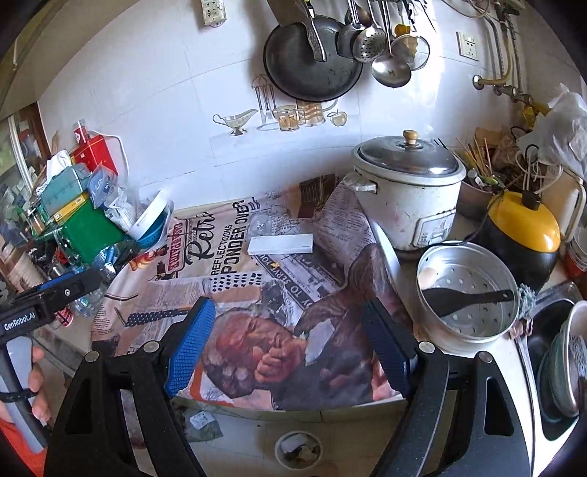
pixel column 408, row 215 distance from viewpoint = 0.369 metres.
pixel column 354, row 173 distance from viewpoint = 0.422 metres.
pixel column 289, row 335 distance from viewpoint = 0.364 metres.
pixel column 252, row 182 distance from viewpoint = 0.668 metres.
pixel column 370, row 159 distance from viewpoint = 0.385 metres.
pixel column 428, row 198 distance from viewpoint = 0.338 metres.
